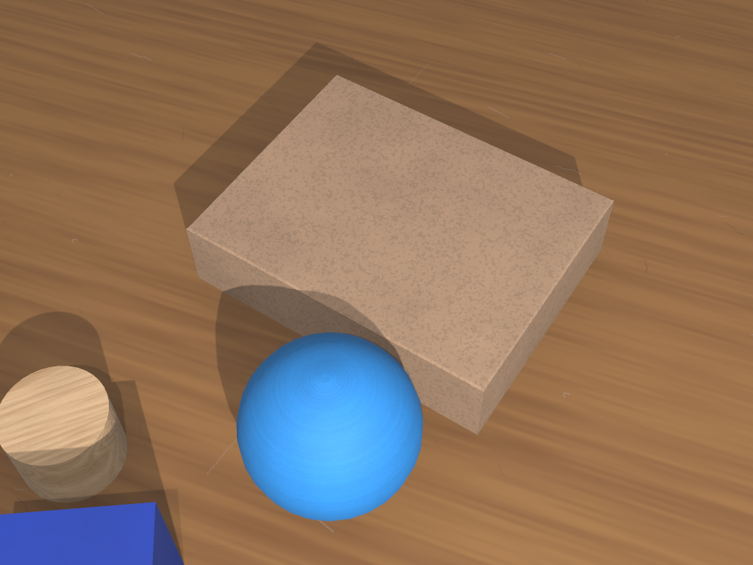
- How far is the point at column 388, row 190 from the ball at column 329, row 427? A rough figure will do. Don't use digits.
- Thirteen centimetres.
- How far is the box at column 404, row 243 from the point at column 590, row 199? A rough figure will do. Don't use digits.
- Eight centimetres.
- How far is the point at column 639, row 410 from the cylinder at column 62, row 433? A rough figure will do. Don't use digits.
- Twenty-two centimetres.
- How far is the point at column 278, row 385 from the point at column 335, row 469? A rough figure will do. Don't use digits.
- Three centimetres.
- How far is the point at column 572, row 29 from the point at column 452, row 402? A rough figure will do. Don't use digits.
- Twenty-four centimetres.
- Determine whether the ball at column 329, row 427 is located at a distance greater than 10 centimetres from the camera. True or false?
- True.
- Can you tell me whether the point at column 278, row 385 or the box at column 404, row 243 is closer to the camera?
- The point at column 278, row 385.
